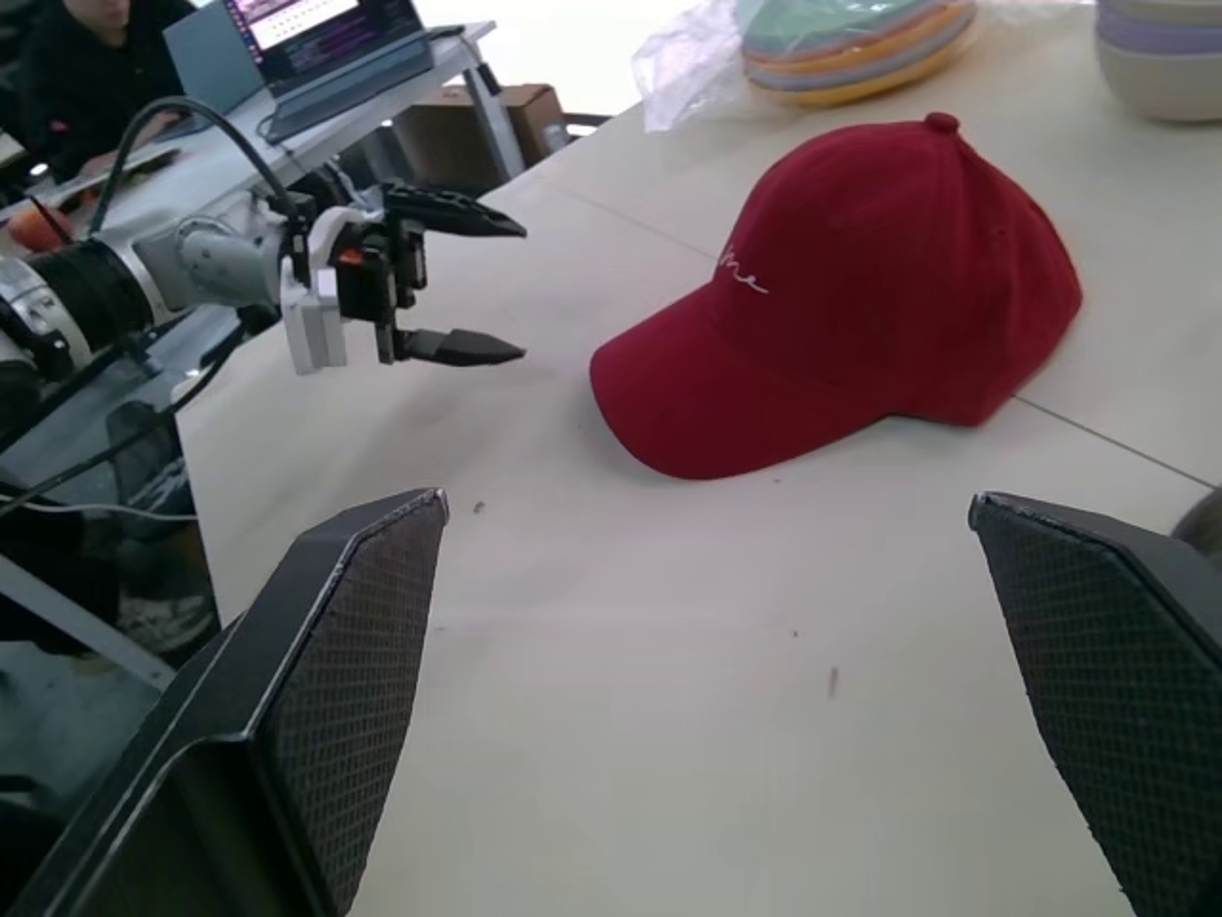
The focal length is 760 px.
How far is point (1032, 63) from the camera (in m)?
0.549
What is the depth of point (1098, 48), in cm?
45.8
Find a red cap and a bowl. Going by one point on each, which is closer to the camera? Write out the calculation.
Red cap: at (850, 316), depth ≈ 34.7 cm
Bowl: at (1163, 46), depth ≈ 41.7 cm
Comparison: 34.7 < 41.7
Closer to the camera: red cap
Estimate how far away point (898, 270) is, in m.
0.330
